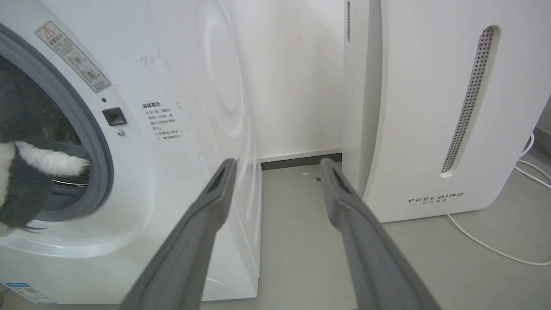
Q1. Checking: how far is the spot at pixel (x=444, y=32) from my camera right now, in cm? A rough figure will do. Format: JSON
A1. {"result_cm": 34}

Q2. Give a pixel on a white FEELBIRD appliance, and its distance along the optical axis in cm. Format: JSON
A2. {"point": [431, 107], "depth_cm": 41}

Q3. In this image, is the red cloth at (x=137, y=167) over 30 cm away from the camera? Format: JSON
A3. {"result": null}

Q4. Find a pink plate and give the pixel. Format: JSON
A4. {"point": null}

Q5. Depth reading at the spot at pixel (x=167, y=29), in cm? A rough figure will do. Format: JSON
A5. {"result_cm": 22}

